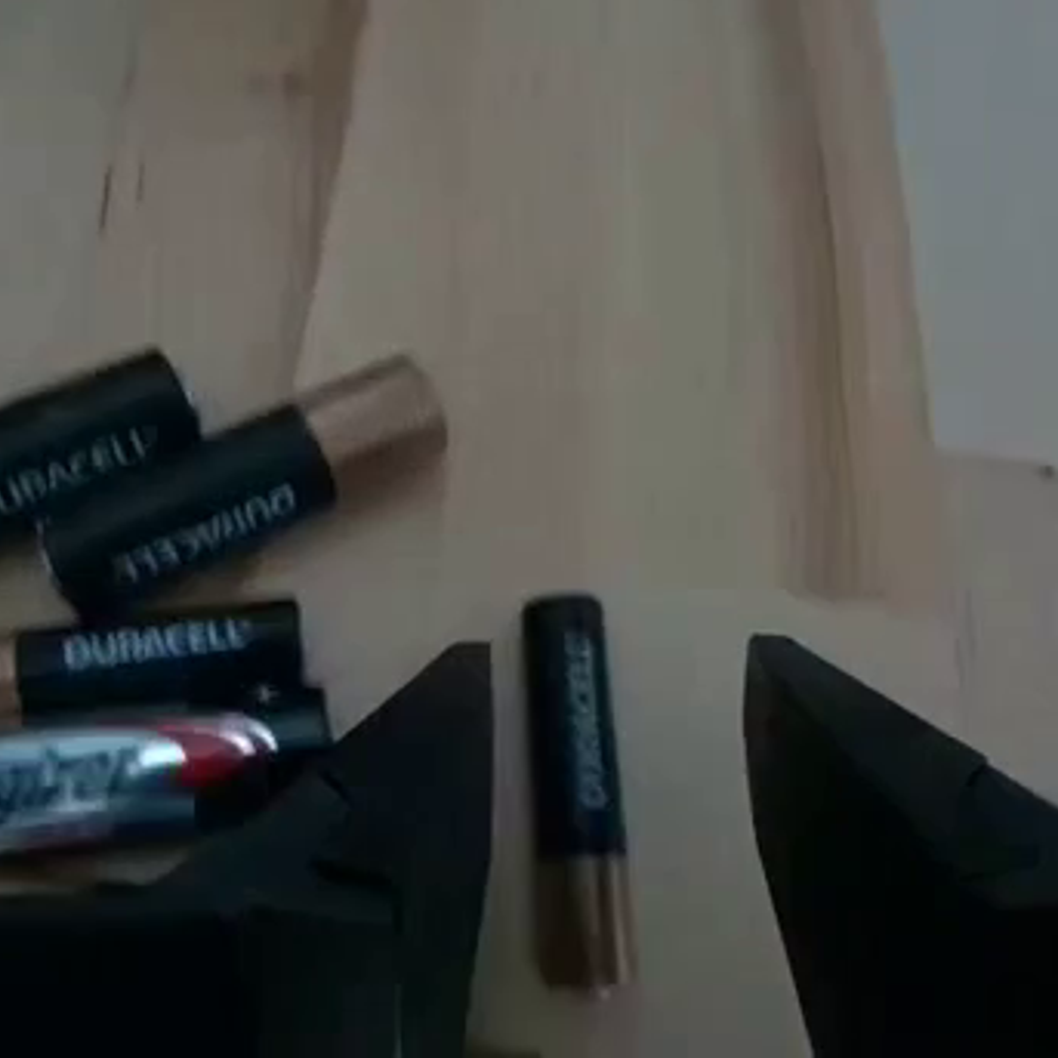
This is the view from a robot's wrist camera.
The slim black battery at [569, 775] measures 1 cm across.
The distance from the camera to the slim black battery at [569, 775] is 11 cm.
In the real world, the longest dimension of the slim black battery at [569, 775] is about 4 cm.
